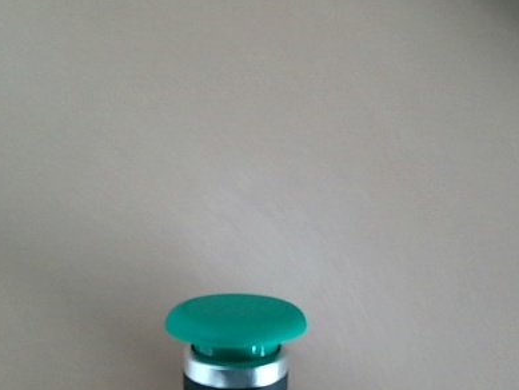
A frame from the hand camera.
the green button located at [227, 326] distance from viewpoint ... 0.14 meters
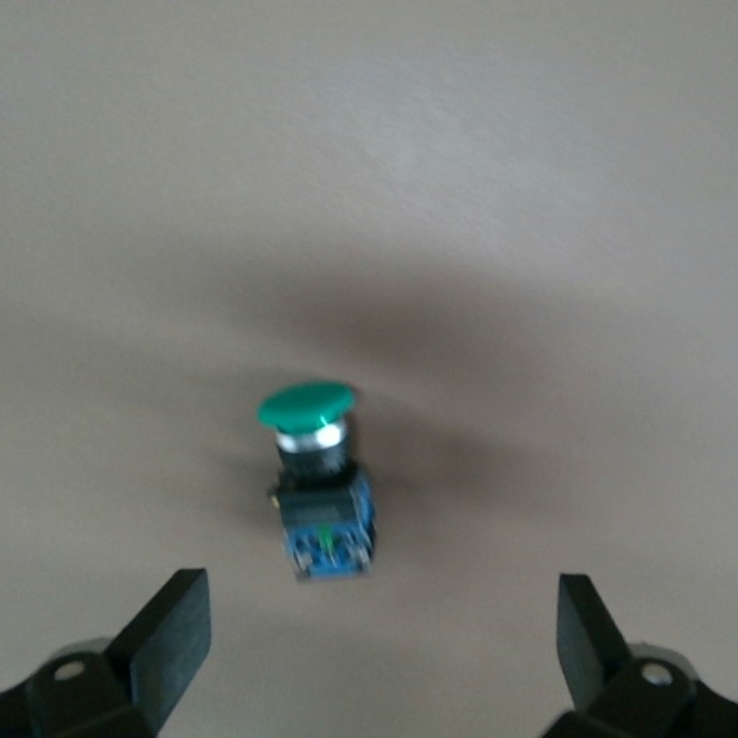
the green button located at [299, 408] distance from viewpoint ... 0.23 meters
